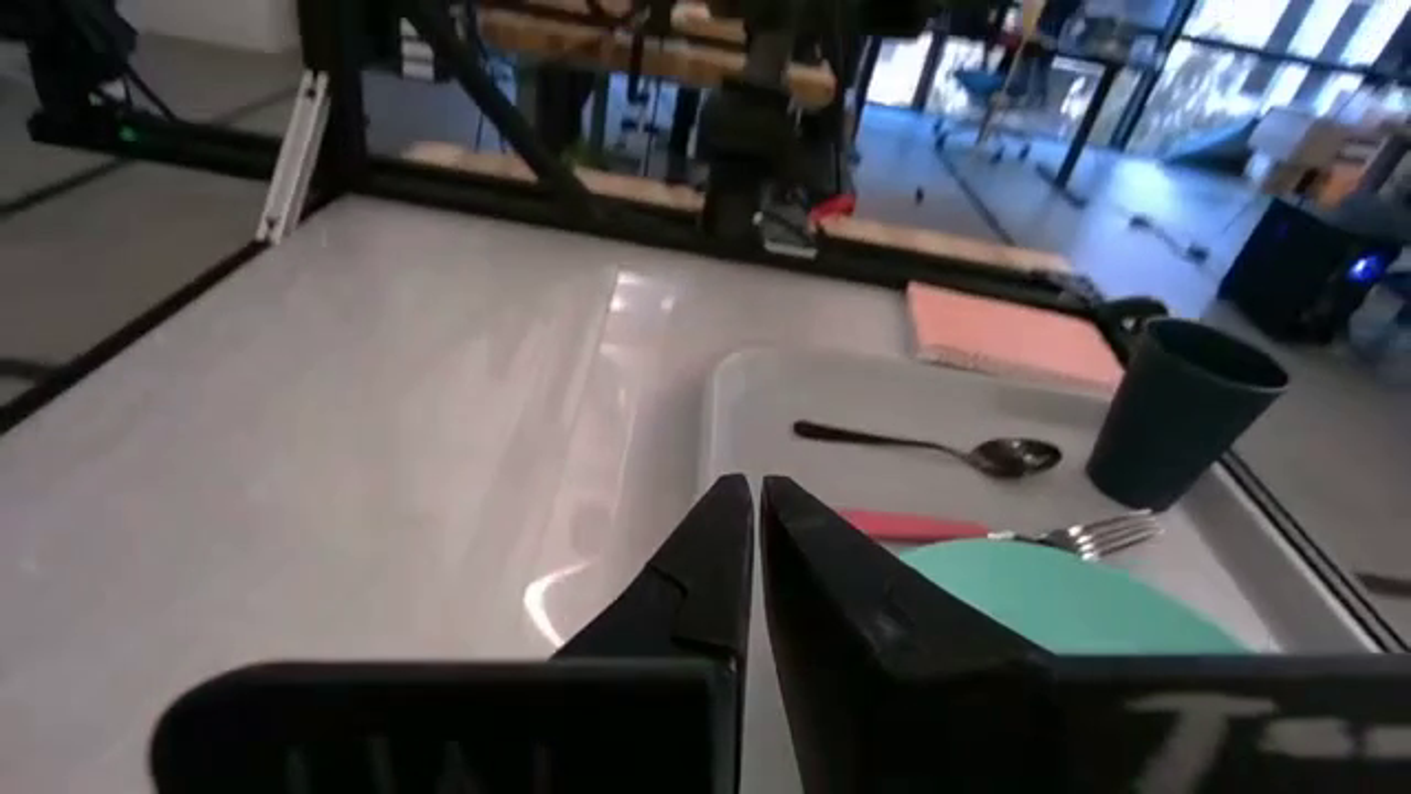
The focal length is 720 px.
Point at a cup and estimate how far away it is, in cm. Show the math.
Pixel: (1180, 415)
Edge pixels: (1148, 508), (1222, 334)
Apparent size = √((1222 − 1148)² + (508 − 334)²) = 189 px
Actual size ≈ 11.8 cm
Distance from the camera = focal length × actual size ÷ apparent size = 720 × 11.8 ÷ 189 = 45.0 cm
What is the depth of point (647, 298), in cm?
58.9
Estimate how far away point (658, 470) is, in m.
0.422
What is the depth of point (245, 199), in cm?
62.6
